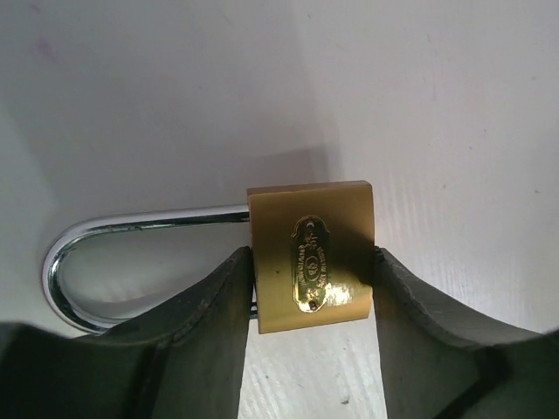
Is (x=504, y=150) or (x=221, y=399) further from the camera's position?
(x=504, y=150)

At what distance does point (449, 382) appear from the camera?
56 mm

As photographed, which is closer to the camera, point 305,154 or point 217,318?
point 217,318

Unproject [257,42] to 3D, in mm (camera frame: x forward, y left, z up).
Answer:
(130, 7, 58)

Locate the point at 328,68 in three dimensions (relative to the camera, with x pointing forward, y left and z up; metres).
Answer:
(0.140, -0.019, 0.053)

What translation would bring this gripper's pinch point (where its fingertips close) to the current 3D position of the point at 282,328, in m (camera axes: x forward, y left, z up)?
(-0.014, 0.012, -0.025)

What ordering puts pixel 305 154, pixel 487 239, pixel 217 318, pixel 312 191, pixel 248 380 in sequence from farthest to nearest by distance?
pixel 487 239 → pixel 248 380 → pixel 305 154 → pixel 312 191 → pixel 217 318

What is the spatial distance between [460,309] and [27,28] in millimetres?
138

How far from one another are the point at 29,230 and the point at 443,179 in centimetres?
16.4

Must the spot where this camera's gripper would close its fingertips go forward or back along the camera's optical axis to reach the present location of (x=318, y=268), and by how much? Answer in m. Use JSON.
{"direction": "back", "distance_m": 0.018}

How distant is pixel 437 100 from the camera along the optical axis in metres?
0.157

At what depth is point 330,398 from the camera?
188 mm

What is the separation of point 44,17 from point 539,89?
0.668ft

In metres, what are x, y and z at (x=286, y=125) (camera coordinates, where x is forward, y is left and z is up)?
(0.142, -0.003, 0.032)

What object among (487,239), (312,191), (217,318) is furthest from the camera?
(487,239)

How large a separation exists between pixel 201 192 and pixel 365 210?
60mm

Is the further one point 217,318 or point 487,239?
point 487,239

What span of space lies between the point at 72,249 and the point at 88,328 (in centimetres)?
3.1

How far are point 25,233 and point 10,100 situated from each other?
0.041m

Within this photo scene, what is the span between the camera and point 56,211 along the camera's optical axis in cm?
12.8

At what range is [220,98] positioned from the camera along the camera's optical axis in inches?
5.22

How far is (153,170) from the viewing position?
0.437 ft

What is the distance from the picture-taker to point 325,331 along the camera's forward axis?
0.574 feet

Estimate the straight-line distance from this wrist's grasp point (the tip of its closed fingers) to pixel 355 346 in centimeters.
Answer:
6.6

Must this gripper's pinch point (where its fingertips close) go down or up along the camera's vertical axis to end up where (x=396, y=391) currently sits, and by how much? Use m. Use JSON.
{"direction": "down", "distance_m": 0.028}

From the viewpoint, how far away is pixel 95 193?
13.0cm

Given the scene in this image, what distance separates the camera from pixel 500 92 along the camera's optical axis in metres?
0.166
